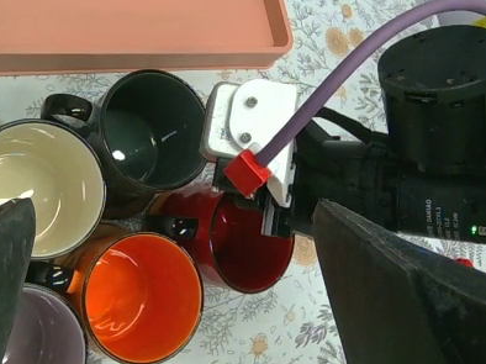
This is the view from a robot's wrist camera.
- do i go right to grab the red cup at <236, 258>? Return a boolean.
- True
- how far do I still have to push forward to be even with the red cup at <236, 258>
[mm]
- 110mm.
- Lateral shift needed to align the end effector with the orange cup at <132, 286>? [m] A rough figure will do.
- Left: 0.04m.
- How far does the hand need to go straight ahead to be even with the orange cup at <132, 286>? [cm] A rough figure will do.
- 9cm.
